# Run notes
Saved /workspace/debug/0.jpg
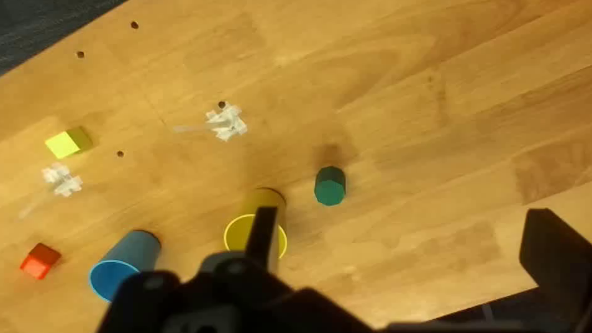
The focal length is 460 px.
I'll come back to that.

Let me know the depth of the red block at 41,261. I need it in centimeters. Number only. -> 67.9
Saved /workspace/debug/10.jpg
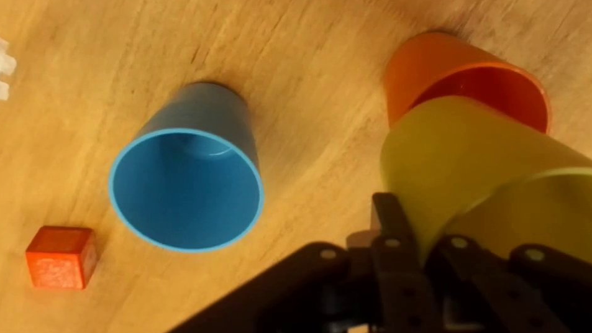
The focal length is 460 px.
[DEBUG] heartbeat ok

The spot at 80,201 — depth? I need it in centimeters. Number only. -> 33.7
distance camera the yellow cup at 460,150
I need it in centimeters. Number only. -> 15.0
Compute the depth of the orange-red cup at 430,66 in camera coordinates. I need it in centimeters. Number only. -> 22.8
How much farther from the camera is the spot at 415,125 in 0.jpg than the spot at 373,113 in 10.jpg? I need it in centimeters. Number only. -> 25.2
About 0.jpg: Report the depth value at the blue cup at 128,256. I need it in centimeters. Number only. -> 60.6
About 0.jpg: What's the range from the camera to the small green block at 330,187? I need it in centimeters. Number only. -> 56.1
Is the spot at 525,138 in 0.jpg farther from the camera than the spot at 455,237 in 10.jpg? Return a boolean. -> True
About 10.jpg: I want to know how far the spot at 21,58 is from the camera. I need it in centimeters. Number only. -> 27.9
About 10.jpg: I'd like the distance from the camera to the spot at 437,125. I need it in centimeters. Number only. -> 17.2
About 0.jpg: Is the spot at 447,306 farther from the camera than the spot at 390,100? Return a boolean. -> True
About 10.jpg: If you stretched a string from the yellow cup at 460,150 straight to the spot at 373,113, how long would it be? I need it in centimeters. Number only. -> 15.7
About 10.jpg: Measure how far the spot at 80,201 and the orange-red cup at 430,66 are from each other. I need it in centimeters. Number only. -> 26.1
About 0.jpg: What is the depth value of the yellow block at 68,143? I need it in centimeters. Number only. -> 58.0
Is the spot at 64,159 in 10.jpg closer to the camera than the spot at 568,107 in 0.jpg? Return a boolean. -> True
